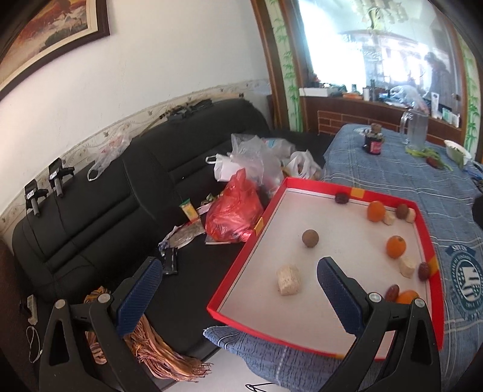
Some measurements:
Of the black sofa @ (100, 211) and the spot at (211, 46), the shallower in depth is the black sofa @ (100, 211).
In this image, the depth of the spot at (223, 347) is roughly 17.2 centimeters.
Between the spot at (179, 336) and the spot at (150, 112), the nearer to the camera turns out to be the spot at (179, 336).
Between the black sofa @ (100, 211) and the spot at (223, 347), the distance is 78.4 centimeters.
